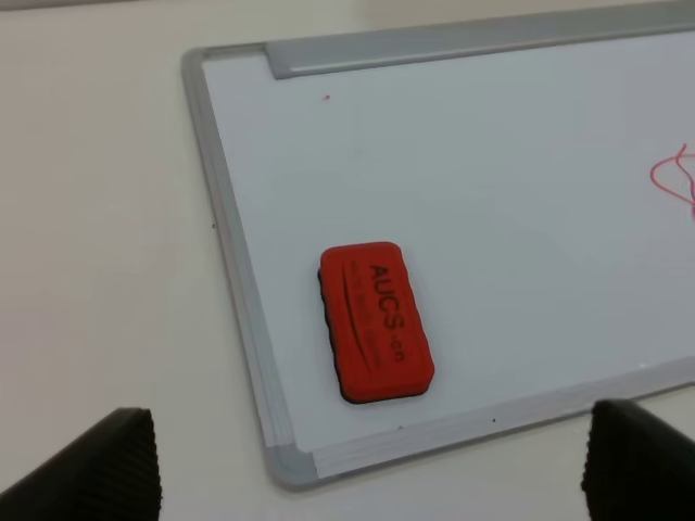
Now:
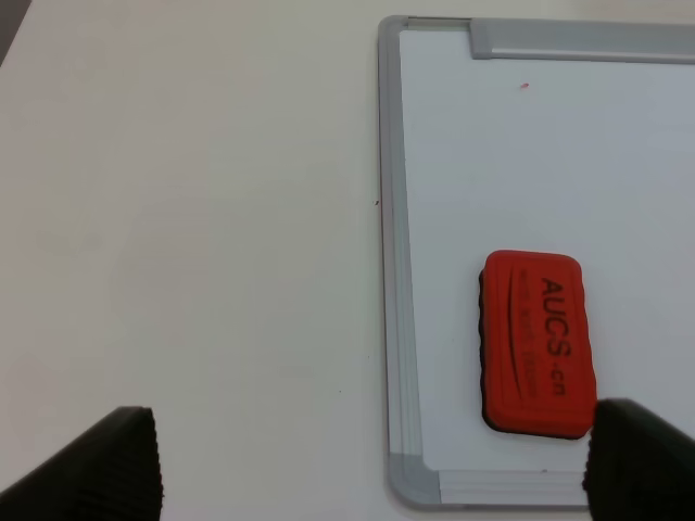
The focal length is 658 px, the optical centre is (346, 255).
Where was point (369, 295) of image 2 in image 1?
[222, 312]
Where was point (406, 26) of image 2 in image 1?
[207, 57]
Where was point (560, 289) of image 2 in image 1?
[386, 271]
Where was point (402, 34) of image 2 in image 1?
[205, 65]
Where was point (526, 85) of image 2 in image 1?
[327, 97]
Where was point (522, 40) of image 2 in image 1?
[316, 57]
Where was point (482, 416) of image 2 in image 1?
[341, 394]
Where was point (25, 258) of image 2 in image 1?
out of view
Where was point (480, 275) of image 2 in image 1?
[318, 273]
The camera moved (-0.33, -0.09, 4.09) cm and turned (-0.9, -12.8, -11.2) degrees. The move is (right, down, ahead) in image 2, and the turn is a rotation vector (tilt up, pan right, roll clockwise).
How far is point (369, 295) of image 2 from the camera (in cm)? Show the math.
In image 1: (222, 312)
Lens distortion: small
Corrected for the turn = (222, 312) rotated by (0.9, 12.8, 11.2) degrees = (362, 290)
Shift in x = 362 - 369 = -7 px, too small to triangulate
Depth ≈ 41.7 cm
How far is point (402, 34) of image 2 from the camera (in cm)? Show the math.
In image 1: (205, 65)
Lens distortion: small
Corrected for the turn = (205, 65) rotated by (0.9, 12.8, 11.2) degrees = (393, 48)
Shift in y = 48 - 34 = 14 px
Pixels from centre = 48 - 255 = -207 px
Depth = (focal length * move down - pixels from centre * move ahead) / shift = (658 * (-0.09) - (-207) * 4.09) / 14 = (-59.22 - (-846.63)) / 14 = 787.41 / 14 = 56.2 cm
